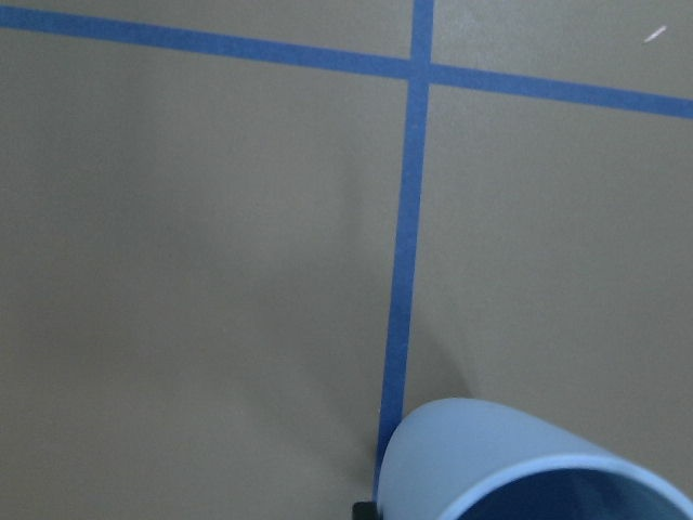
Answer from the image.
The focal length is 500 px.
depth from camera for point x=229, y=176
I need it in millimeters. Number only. 223
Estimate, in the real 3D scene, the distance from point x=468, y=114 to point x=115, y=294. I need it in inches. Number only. 7
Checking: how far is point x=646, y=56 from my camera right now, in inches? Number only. 10
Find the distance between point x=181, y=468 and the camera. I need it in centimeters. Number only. 21
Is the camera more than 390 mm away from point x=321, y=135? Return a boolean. false
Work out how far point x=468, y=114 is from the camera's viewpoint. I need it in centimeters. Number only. 24
